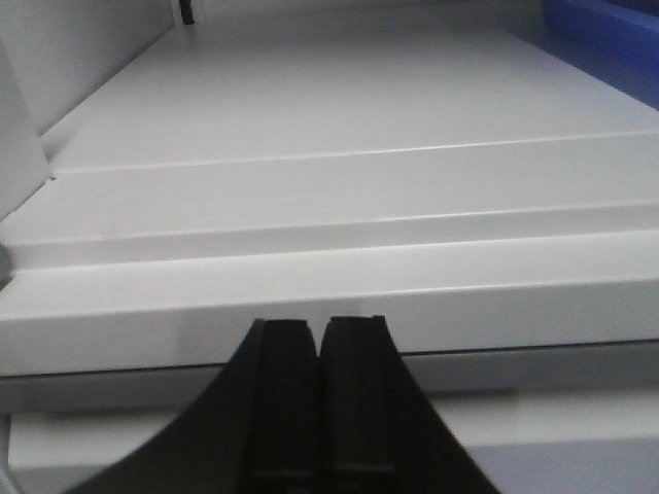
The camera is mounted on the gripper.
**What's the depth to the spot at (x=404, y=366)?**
The camera is 104 millimetres from the spot at (x=404, y=366).

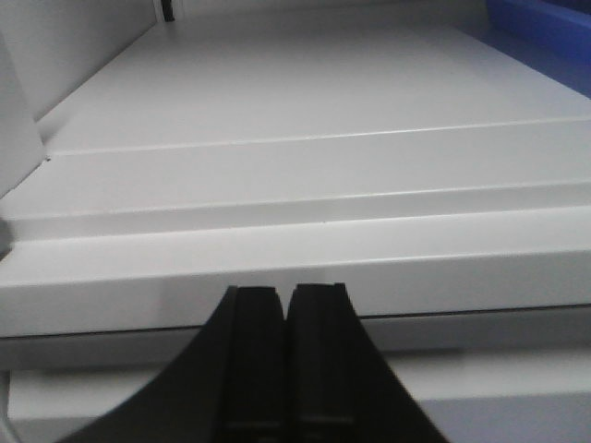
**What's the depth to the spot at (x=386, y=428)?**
The camera is 68 millimetres from the spot at (x=386, y=428).

